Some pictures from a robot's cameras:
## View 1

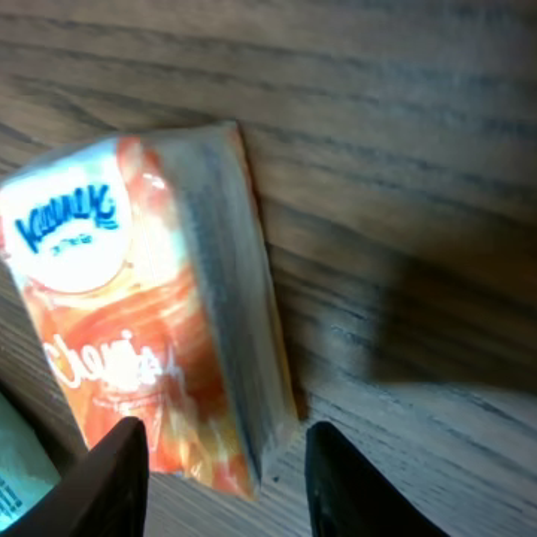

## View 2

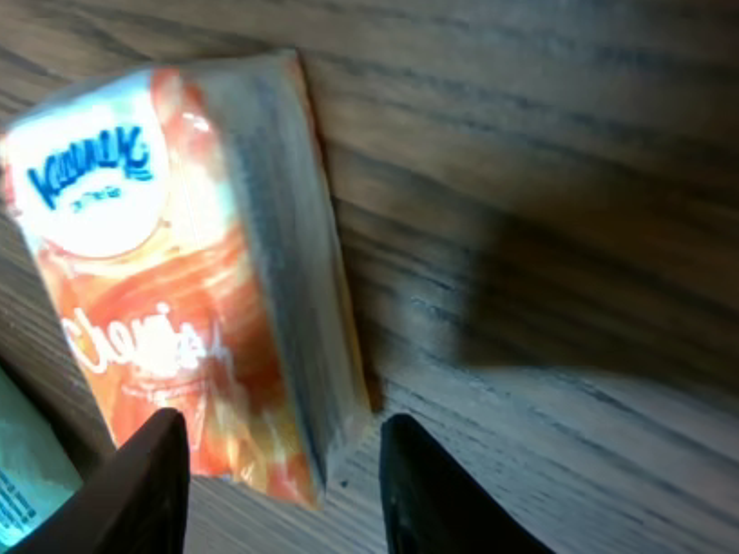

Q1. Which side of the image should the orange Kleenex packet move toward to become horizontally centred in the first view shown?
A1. right

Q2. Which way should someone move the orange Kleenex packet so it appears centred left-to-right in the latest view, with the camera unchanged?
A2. right

